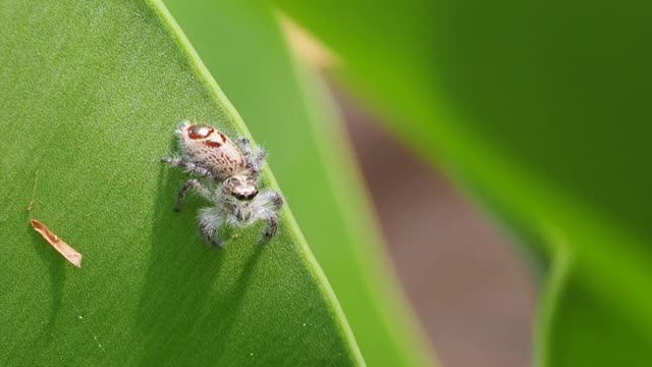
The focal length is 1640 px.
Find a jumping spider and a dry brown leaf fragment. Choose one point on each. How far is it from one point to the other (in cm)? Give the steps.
Jumping spider: at (224, 181), depth ≈ 15.0 cm
Dry brown leaf fragment: at (58, 244), depth ≈ 13.0 cm
Offset across the image ≈ 1.3 cm
Depth offset = 15.0 − 13.0 = 2.0 cm
Straight-line distance = √(offset across the image² + depth offset²) = √(1.3² + 2.0²) = 2.4 cm
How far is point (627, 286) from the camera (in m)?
0.159
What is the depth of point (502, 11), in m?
0.143
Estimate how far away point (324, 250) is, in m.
0.169
